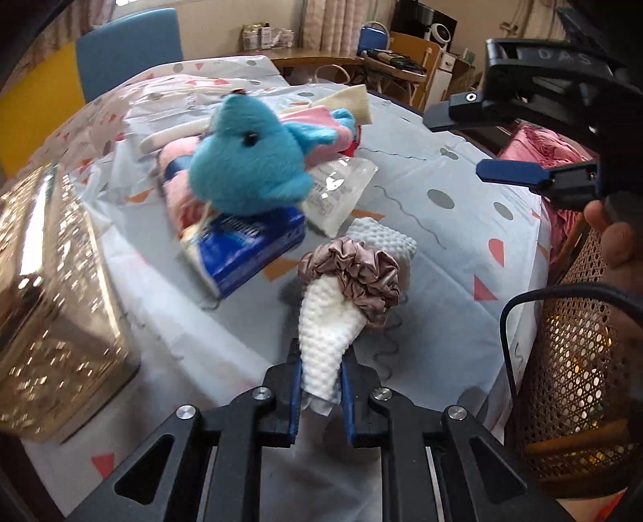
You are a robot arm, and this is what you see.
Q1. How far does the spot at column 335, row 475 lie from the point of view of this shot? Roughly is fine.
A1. About 0.10m.

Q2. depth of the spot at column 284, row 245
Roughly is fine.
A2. About 0.16m.

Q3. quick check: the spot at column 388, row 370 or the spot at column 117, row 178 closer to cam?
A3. The spot at column 388, row 370.

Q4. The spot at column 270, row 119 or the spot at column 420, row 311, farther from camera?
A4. The spot at column 420, row 311.

